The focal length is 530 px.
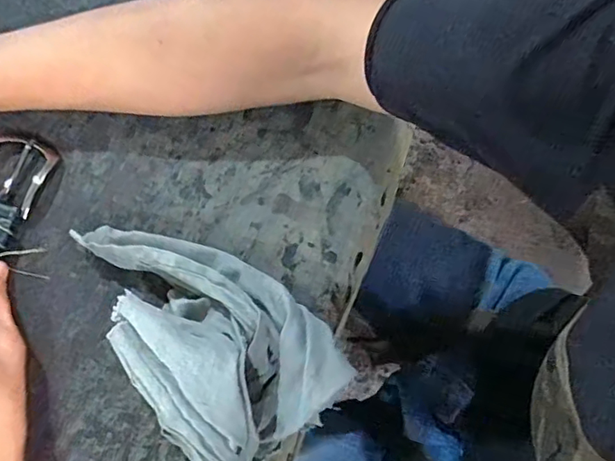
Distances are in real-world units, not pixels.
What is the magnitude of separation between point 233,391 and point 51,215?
0.165m

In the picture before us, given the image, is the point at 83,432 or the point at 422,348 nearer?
the point at 83,432

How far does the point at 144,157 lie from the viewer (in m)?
0.331

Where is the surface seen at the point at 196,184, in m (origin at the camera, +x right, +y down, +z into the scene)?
(-0.069, -0.029, 0.328)

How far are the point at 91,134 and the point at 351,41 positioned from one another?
17.2 cm

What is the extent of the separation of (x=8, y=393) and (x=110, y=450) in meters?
0.061

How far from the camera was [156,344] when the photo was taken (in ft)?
0.794

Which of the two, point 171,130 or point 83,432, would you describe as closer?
point 83,432

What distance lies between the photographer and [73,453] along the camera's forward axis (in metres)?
0.270

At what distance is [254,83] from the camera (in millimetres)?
306

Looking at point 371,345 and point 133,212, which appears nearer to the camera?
point 133,212

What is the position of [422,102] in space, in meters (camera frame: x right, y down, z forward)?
(0.060, -0.067, 0.286)

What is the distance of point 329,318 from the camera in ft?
1.012

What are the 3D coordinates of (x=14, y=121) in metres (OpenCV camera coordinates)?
(-0.188, -0.070, 0.332)

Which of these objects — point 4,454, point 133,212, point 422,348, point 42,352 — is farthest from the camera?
point 422,348

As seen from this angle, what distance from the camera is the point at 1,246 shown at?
29.3 centimetres

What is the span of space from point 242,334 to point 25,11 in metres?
0.282

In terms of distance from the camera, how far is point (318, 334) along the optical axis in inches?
10.45

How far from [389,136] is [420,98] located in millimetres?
68

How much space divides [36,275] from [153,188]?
8.5 cm

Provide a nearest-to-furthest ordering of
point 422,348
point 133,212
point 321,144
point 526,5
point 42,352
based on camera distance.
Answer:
point 526,5 < point 42,352 < point 133,212 < point 321,144 < point 422,348

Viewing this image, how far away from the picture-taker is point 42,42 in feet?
0.976

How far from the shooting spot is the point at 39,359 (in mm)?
285
